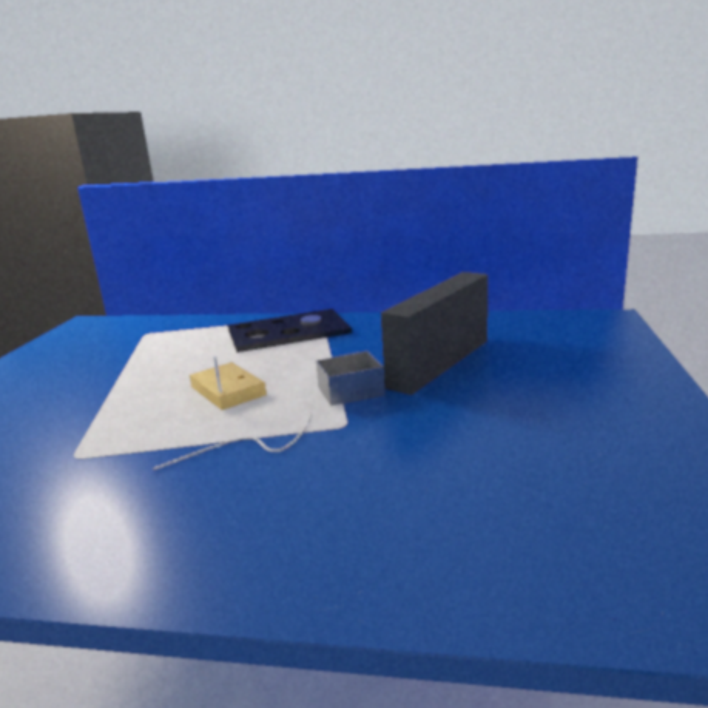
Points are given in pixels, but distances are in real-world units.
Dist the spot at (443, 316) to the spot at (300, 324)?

Approx. 34.4 cm.

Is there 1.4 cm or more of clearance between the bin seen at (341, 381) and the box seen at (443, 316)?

No.

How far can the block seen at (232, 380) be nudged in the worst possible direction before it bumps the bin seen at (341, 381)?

Approx. 7.6 cm.

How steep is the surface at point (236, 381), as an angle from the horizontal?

Approx. 1 degree.

